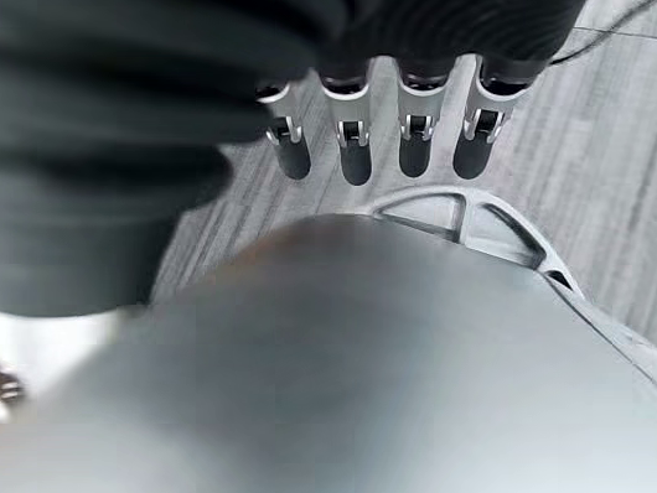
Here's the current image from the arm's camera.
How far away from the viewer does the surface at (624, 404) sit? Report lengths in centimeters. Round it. Maybe 10 centimeters.
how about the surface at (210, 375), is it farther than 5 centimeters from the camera Yes
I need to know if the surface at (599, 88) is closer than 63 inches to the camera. Yes
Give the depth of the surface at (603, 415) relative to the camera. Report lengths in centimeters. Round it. Somewhere near 10 centimeters.
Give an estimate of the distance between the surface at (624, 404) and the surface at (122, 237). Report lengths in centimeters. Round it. Around 13 centimeters, point to point.
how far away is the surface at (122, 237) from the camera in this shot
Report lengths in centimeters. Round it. It's 7 centimeters away.
